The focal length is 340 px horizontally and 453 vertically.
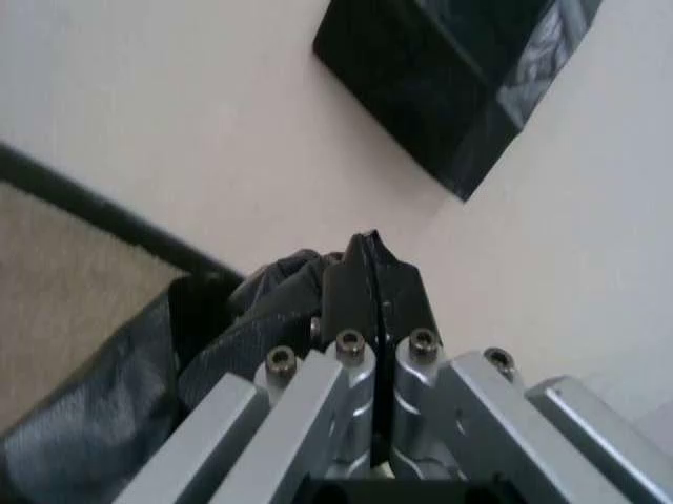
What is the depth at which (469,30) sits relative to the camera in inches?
16.86

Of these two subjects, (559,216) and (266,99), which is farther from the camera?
(559,216)

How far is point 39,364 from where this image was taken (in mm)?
448

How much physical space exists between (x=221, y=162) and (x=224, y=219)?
0.289ft

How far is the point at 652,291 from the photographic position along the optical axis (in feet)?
2.446

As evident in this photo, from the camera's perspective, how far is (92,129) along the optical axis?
0.515m

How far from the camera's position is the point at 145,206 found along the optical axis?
58.7 cm

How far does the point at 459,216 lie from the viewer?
624mm

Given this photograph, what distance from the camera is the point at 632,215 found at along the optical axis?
0.639m

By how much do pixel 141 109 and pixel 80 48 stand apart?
88 mm

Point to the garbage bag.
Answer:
(226, 336)

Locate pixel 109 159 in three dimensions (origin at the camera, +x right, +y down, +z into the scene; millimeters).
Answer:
(-364, -112, 541)

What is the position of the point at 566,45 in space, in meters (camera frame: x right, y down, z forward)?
(0.308, -0.208, 0.454)

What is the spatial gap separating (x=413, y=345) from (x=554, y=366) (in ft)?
3.186

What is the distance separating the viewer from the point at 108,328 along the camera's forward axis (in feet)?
1.709

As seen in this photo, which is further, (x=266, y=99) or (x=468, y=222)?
(x=468, y=222)

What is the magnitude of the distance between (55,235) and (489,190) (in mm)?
728
